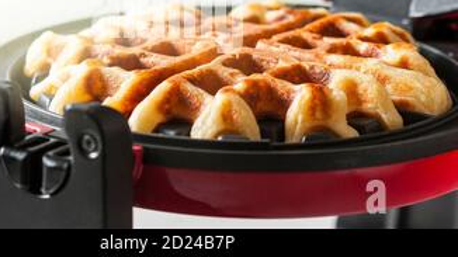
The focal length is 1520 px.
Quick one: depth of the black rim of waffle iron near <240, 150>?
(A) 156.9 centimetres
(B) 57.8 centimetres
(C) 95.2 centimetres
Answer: B
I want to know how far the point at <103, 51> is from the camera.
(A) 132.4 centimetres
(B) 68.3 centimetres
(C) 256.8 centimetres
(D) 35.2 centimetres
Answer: B
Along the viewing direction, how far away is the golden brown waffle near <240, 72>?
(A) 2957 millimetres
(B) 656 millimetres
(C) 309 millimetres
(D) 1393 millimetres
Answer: B
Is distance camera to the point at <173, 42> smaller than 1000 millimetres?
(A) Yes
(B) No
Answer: A
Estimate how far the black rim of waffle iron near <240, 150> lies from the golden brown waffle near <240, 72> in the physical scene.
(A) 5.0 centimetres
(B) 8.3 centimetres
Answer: B
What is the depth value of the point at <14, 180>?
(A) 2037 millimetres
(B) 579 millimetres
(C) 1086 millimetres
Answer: B
